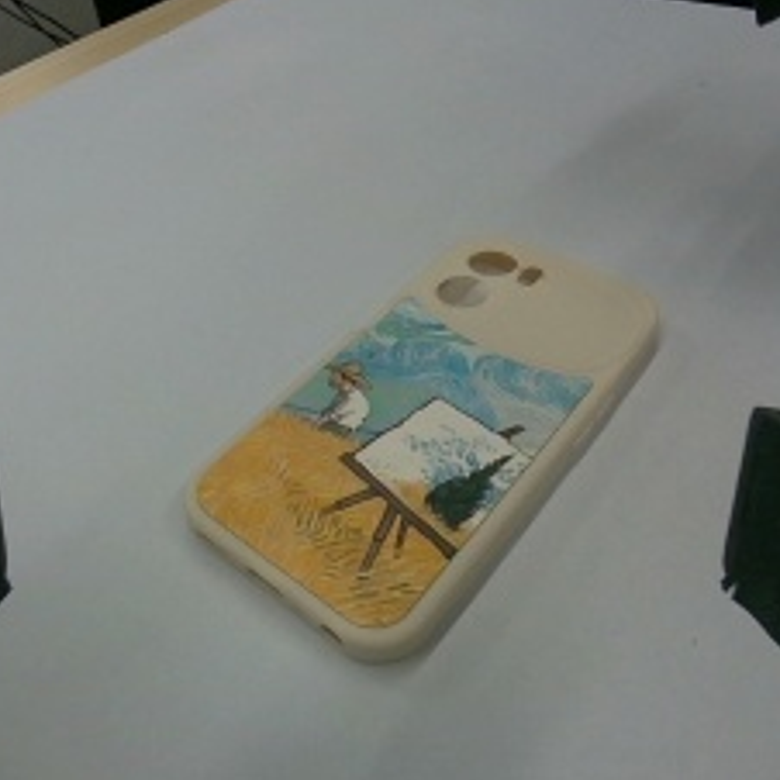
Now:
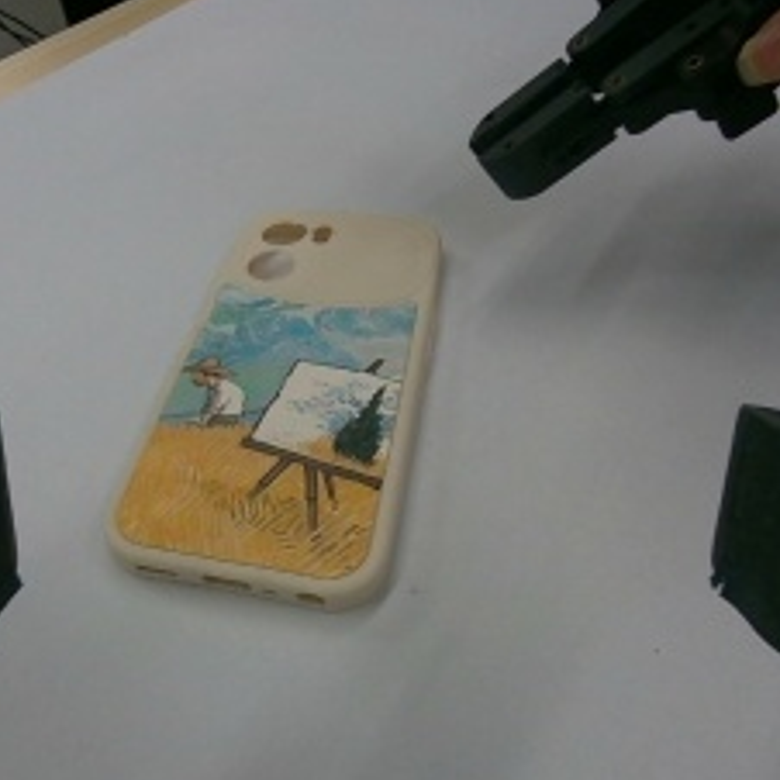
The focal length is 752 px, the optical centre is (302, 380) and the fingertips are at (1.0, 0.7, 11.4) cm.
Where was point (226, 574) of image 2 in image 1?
[266, 575]
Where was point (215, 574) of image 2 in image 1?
[257, 570]
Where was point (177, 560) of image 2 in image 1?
[231, 542]
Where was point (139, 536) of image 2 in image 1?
[210, 505]
